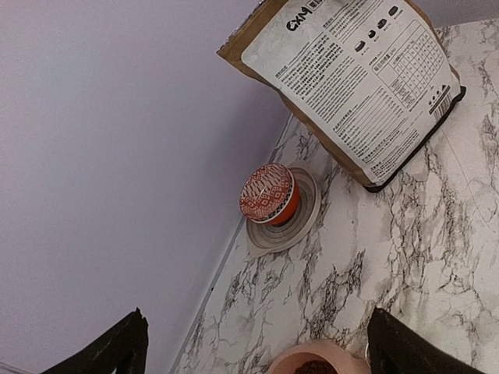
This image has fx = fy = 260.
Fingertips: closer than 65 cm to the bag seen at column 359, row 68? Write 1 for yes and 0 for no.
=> 1
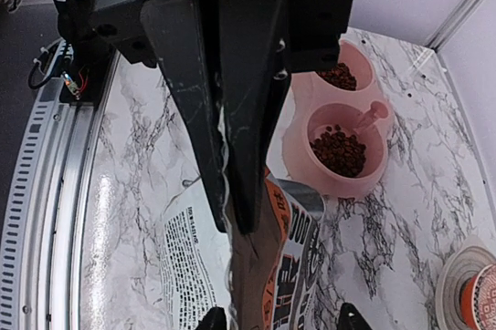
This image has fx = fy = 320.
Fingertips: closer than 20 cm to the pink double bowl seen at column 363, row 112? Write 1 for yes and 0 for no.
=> 0
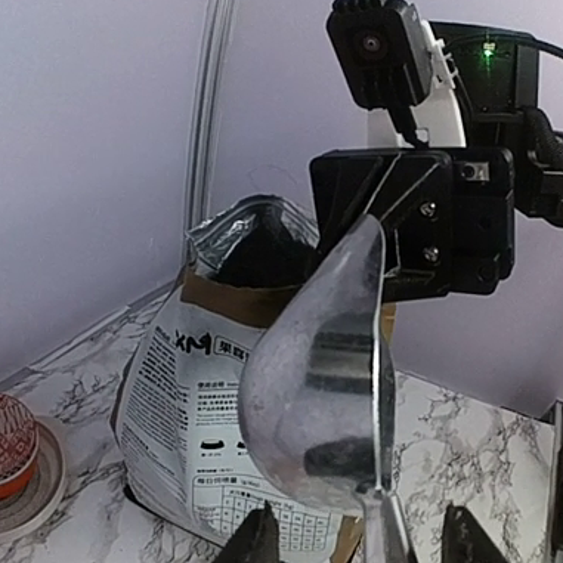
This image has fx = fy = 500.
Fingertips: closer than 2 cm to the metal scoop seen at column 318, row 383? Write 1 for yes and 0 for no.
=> 0
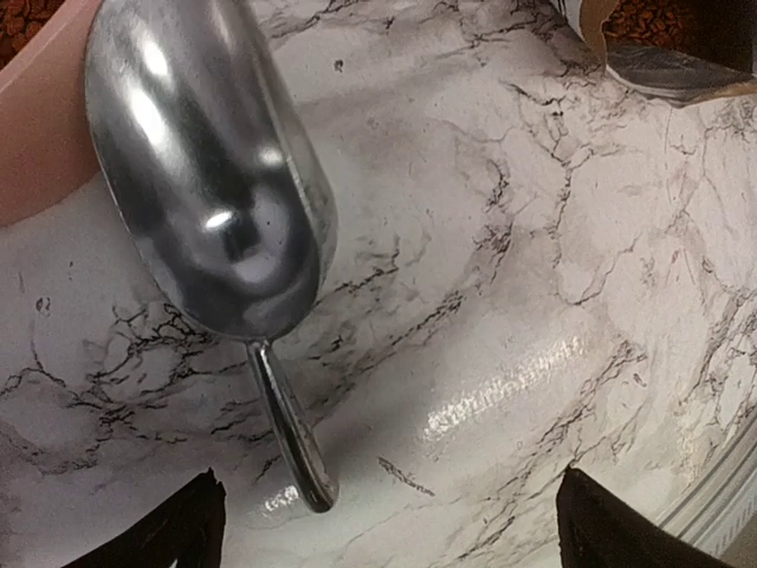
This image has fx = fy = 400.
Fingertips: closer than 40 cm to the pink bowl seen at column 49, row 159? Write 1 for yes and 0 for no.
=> 1
